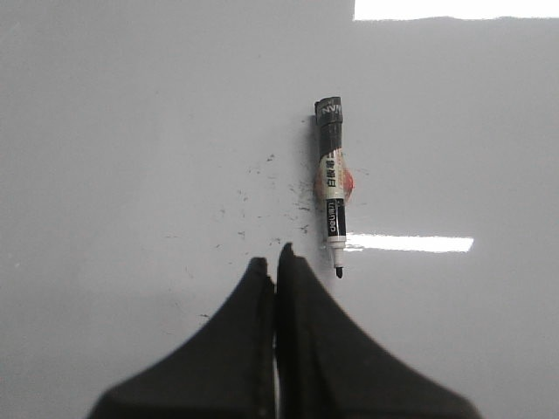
Looking at this photo, what's the depth of the point at (369, 305)? Give it in centimeters. Roughly is fine. Return JSON.
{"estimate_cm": 33}
Camera-to-point at (416, 375) range? Give it in centimeters. Roughly is fine. Return JSON.
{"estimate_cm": 7}
Can you measure the point at (156, 238) to the point at (533, 398)? Give it in centimeters. Roughly is fine. Return JSON.
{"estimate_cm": 31}
Tell me how far it is between the point at (7, 30) and the point at (395, 30). Give it in centimeters. Roughly is fine. Return JSON.
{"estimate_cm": 33}
distance the point at (369, 305) and the point at (416, 375)
Give it in centimeters. Roughly is fine. Return JSON.
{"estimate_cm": 28}
